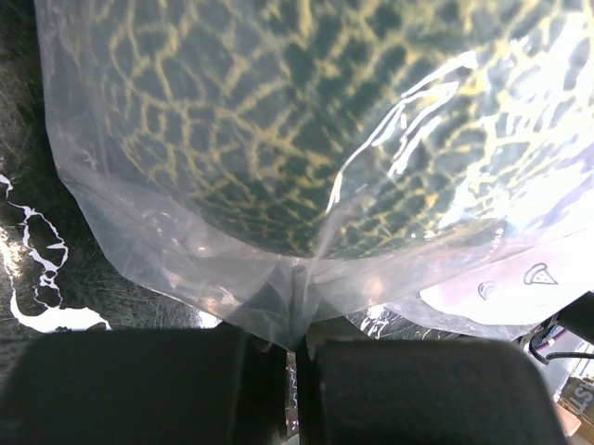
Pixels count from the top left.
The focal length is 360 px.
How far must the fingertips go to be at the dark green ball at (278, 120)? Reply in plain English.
Straight-line range from the fingertips to the dark green ball at (278, 120): 9.0 centimeters.
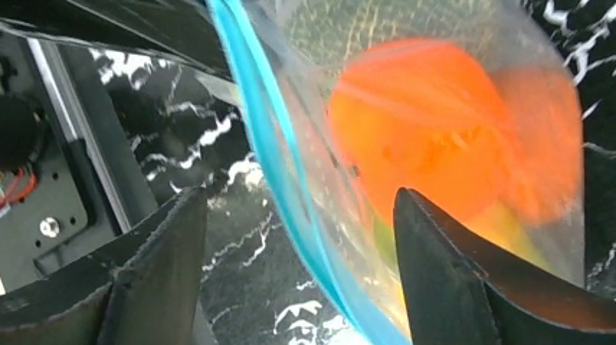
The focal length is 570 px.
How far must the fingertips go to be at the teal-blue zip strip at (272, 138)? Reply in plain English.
Straight-line range from the fingertips to the teal-blue zip strip at (272, 138): 2.0 centimeters.
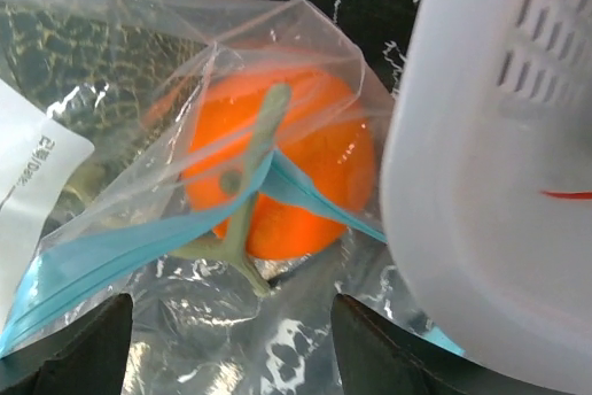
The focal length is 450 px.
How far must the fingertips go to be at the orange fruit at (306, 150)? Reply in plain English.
Straight-line range from the fingertips to the orange fruit at (306, 150): 6.0 centimeters.
